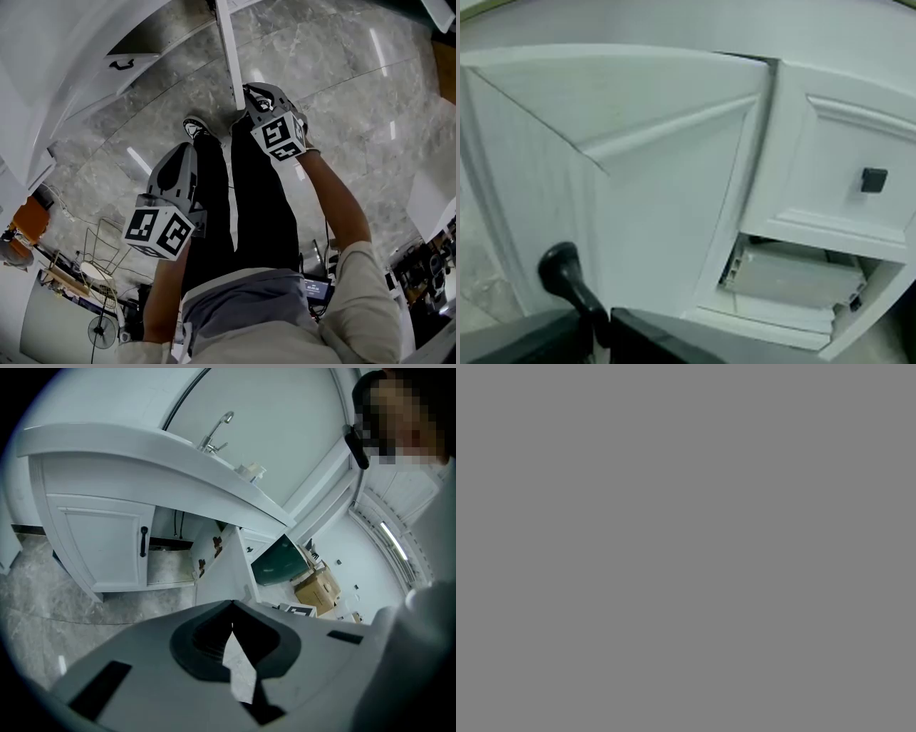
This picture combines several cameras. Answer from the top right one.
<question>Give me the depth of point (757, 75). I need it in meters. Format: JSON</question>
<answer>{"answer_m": 0.248}</answer>
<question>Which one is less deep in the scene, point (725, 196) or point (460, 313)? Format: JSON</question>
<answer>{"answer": "point (725, 196)"}</answer>
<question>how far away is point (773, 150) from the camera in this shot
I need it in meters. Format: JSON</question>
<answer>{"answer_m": 0.286}</answer>
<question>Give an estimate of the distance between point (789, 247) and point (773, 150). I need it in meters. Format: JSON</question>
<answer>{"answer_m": 0.207}</answer>
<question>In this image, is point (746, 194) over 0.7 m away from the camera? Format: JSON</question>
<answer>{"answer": false}</answer>
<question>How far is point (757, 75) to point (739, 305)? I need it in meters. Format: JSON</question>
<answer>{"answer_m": 0.424}</answer>
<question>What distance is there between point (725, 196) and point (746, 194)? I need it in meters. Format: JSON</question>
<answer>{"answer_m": 0.027}</answer>
